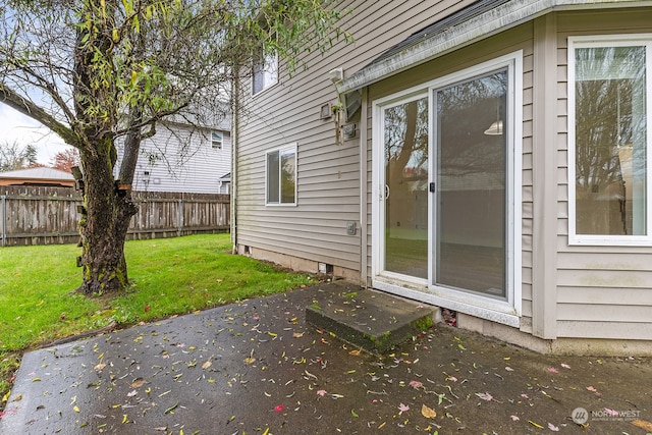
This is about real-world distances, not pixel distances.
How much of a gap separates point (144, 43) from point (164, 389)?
319cm

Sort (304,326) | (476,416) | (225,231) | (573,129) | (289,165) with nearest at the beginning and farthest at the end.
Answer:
(476,416) < (573,129) < (304,326) < (289,165) < (225,231)

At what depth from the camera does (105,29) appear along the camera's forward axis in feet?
8.75

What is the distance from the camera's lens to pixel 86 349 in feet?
8.63

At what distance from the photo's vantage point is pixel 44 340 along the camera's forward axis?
9.36 feet

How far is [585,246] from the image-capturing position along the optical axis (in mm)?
2389

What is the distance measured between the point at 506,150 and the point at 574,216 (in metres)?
0.72

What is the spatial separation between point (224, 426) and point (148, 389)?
2.34 feet

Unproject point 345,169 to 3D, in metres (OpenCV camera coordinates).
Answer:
(0.31, -0.74, 4.76)

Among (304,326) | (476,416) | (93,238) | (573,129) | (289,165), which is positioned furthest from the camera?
(289,165)

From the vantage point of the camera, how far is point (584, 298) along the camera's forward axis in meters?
2.40

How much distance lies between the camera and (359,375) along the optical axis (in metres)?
2.16

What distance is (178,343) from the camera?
2717mm

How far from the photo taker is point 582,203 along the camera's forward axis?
242cm

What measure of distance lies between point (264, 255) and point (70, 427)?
529 centimetres

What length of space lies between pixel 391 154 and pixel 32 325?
13.8 ft

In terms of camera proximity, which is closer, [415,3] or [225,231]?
[415,3]

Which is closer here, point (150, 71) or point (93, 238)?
point (150, 71)

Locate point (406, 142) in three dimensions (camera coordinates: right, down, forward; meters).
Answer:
(0.92, -0.86, 3.52)

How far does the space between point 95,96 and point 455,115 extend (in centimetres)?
370

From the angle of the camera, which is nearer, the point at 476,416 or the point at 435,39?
the point at 476,416

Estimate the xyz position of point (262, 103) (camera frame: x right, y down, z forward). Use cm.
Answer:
(-144, -258, 700)

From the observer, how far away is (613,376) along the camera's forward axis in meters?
2.12
